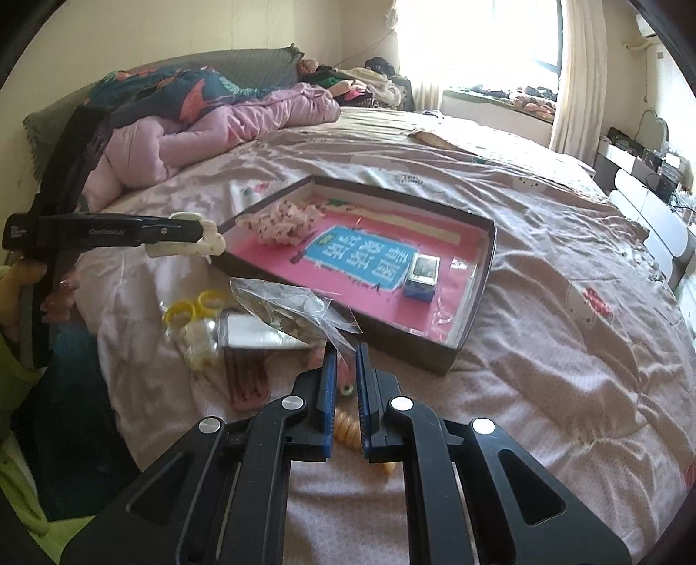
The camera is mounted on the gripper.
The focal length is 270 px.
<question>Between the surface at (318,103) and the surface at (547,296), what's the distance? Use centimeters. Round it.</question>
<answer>Roughly 127 centimeters</answer>
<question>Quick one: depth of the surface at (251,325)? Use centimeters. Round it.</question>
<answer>Roughly 21 centimeters</answer>
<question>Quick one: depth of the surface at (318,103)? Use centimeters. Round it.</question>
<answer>Roughly 107 centimeters</answer>
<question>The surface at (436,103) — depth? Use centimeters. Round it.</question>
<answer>Roughly 214 centimeters</answer>
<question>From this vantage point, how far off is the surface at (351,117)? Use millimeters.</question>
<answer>Roughly 1284 millimeters</answer>
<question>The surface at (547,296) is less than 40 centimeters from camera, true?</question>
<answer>Yep</answer>
